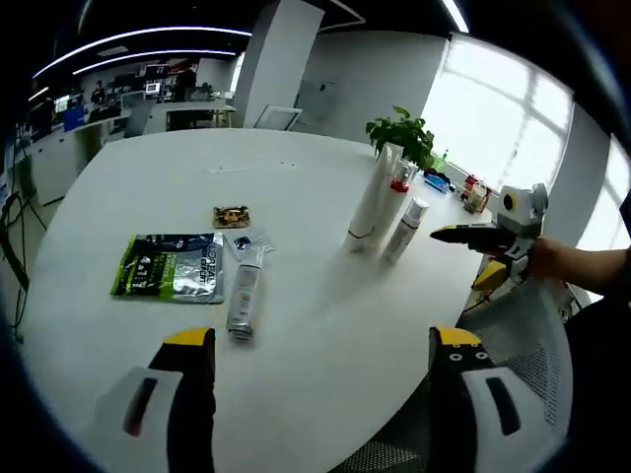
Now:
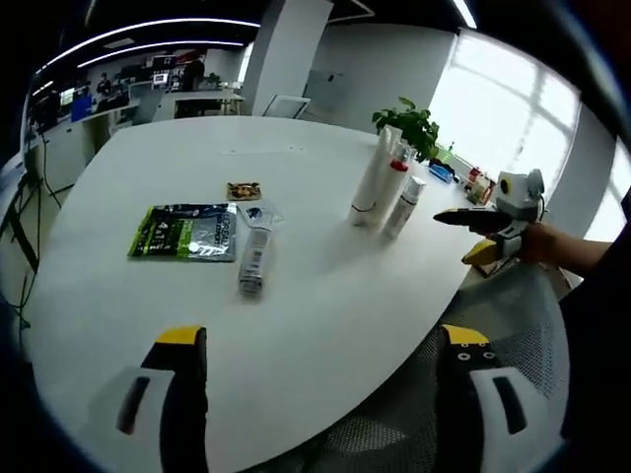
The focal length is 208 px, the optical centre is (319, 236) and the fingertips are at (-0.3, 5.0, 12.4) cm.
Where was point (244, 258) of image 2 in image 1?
[231, 302]
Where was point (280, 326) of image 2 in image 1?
[276, 374]
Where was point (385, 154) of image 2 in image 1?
[384, 173]
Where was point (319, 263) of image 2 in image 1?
[316, 299]
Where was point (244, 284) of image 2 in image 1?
[232, 332]
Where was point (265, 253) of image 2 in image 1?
[253, 295]
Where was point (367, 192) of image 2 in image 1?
[365, 217]
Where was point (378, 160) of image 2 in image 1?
[377, 180]
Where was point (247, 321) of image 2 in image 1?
[241, 368]
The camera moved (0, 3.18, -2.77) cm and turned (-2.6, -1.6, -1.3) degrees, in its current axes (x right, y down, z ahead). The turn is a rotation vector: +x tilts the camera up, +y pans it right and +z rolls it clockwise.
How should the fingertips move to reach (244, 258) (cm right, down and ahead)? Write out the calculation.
In image 1: (231, 302)
Lens distortion: too large to triangulate
Estimated depth ~ 22.0 cm
Right of the camera ~ -8.4 cm
Down from the camera ~ 2.5 cm
Offset = (right, down, depth) - fingertips = (-8.4, 2.5, 22.0) - (-0.3, 5.0, 12.4) = (-8.1, -2.5, 9.6) cm
Would closing now pinch that exact spot? no
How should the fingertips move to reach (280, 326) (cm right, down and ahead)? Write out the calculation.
In image 1: (276, 374)
Lens distortion: too large to triangulate
Estimated depth ~ 19.9 cm
Right of the camera ~ -4.0 cm
Down from the camera ~ 9.4 cm
Offset = (right, down, depth) - fingertips = (-4.0, 9.4, 19.9) - (-0.3, 5.0, 12.4) = (-3.7, 4.4, 7.5) cm
Would closing now pinch that exact spot? no
